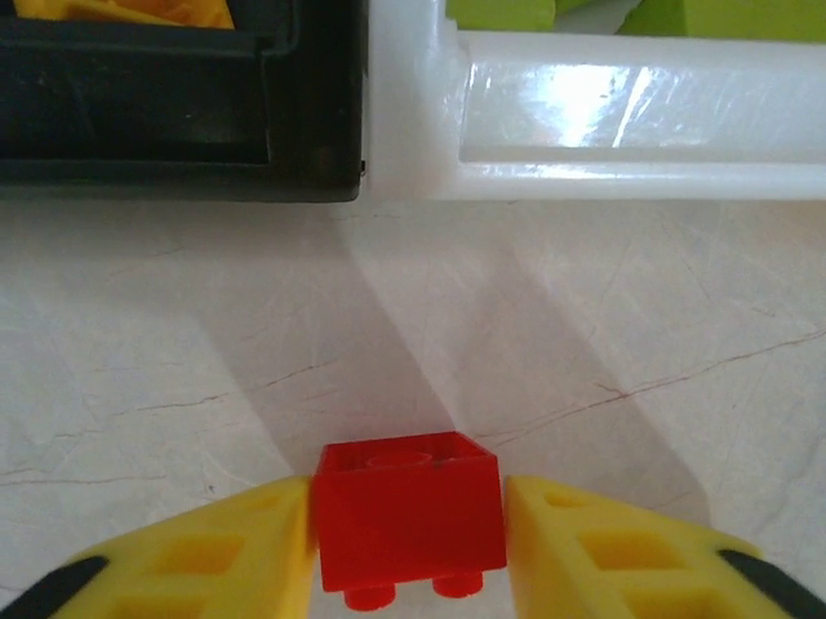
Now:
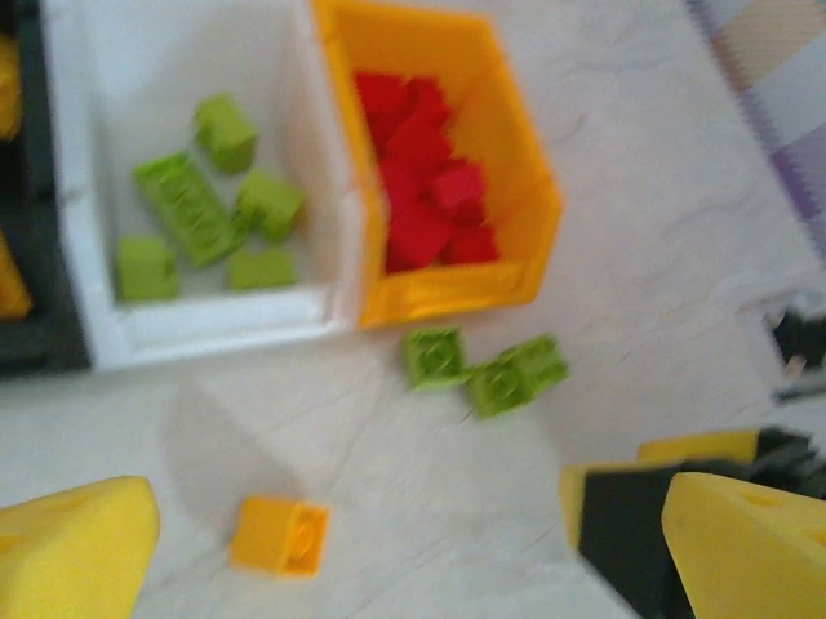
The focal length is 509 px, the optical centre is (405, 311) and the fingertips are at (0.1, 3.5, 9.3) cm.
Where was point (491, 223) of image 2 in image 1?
out of view
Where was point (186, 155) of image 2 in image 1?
out of view
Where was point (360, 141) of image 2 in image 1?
out of view
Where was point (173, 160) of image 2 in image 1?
out of view
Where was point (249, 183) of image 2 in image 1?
out of view
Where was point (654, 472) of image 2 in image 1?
out of view
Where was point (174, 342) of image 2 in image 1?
[549, 159]
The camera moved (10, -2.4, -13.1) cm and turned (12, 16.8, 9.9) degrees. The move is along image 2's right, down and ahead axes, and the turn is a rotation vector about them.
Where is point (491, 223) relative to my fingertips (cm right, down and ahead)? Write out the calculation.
In image 1: out of view, so can't triangulate
Depth by eye ≈ 33.5 cm
Right of the camera = (x - centre x) × depth / focal length = (491 - 405) × 33.5 / 509 = 5.7 cm
Down from the camera = (y - centre y) × depth / focal length = (223 - 311) × 33.5 / 509 = -5.8 cm
Offset = (right, down, depth) - fingertips = (5.7, -5.8, 33.5) - (0.1, 3.5, 9.3) = (5.6, -9.3, 24.2) cm
Would closing now pinch that exact spot? no
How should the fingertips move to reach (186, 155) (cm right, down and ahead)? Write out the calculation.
In image 1: out of view, so can't triangulate
Depth by eye ≈ 28.1 cm
Right of the camera = (x - centre x) × depth / focal length = (186 - 405) × 28.1 / 509 = -12.1 cm
Down from the camera = (y - centre y) × depth / focal length = (155 - 311) × 28.1 / 509 = -8.6 cm
Offset = (right, down, depth) - fingertips = (-12.1, -8.6, 28.1) - (0.1, 3.5, 9.3) = (-12.2, -12.1, 18.8) cm
Would closing now pinch that exact spot? no
